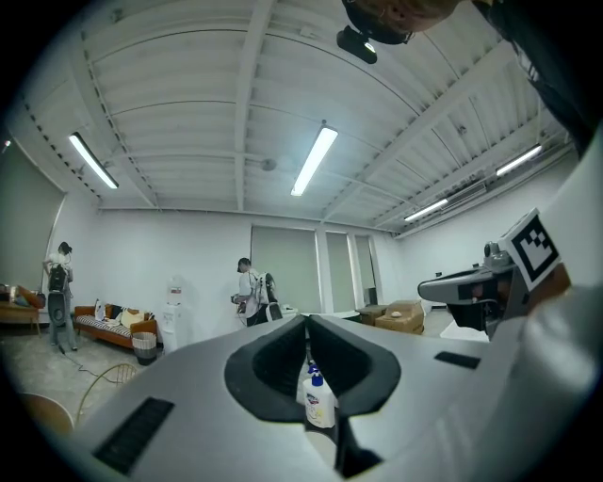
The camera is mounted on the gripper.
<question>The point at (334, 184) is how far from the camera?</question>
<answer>About 8.2 feet</answer>
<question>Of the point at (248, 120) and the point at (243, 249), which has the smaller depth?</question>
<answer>The point at (248, 120)</answer>
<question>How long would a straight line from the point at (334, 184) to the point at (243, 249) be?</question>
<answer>About 7.2 feet</answer>
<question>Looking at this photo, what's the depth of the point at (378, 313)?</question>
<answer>About 8.1 feet</answer>
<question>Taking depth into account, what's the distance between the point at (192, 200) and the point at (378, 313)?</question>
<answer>About 14.6 feet</answer>
